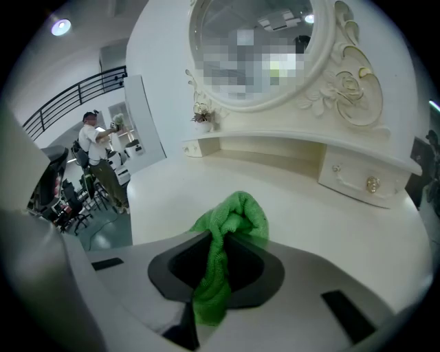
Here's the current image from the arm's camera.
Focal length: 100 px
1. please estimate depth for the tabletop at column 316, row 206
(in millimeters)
120mm
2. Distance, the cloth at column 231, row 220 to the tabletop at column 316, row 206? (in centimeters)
13.2cm
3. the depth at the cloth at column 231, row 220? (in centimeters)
10.1cm
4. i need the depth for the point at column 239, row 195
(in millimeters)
108mm
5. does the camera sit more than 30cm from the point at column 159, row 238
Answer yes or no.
no
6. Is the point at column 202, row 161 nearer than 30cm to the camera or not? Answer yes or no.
no
